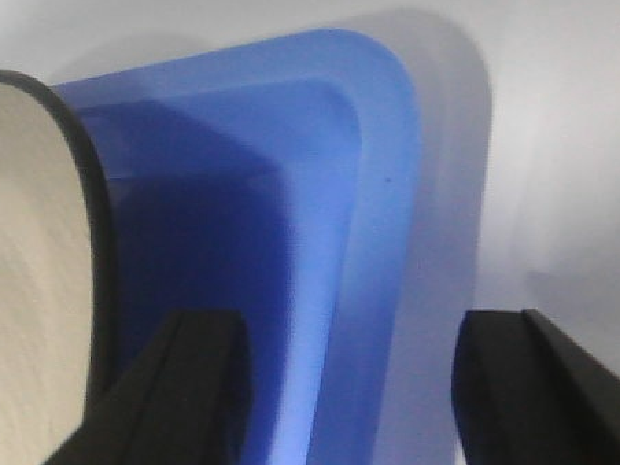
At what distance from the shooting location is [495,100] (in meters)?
0.173

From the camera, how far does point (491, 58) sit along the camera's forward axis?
177mm

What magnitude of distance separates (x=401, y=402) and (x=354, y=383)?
0.108 ft

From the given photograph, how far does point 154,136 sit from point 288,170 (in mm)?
43

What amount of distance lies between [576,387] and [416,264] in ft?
0.300

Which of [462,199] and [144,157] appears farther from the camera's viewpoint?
[144,157]

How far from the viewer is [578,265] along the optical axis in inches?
5.92

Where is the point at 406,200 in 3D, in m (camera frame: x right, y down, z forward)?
(0.020, -0.007, 0.141)

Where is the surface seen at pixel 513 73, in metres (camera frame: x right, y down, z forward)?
(0.053, -0.042, 0.172)

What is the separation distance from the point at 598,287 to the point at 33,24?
30.9 centimetres

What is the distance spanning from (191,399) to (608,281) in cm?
10.1

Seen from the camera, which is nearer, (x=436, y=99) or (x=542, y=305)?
(x=542, y=305)

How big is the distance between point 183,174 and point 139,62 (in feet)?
0.267

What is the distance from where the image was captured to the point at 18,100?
0.189 m

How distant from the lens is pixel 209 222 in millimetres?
210

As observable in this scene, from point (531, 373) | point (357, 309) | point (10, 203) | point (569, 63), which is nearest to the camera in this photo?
point (531, 373)

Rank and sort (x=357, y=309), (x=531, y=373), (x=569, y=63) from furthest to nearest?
1. (x=569, y=63)
2. (x=357, y=309)
3. (x=531, y=373)

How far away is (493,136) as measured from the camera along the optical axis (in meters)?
0.172

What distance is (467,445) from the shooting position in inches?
4.05

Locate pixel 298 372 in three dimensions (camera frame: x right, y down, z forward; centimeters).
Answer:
(-0.3, 3.6, 17.7)

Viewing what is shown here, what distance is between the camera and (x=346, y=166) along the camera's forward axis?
18.3cm

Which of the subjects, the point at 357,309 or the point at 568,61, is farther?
the point at 568,61

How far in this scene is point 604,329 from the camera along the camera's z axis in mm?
144
